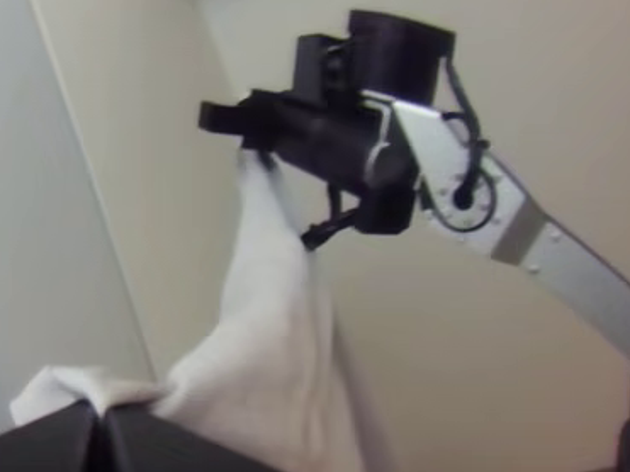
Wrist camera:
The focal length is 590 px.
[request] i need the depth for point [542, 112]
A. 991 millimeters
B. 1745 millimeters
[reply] B.
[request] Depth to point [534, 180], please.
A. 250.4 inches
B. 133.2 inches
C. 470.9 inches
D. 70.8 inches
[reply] D.
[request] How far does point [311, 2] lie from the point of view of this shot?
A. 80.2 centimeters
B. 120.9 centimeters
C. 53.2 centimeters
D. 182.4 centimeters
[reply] D.
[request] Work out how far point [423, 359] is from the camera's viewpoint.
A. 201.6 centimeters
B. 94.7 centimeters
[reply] A.
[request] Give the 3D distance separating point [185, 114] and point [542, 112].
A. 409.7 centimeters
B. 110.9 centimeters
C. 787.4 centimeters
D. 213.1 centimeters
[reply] B.
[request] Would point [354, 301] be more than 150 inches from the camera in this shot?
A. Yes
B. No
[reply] B.
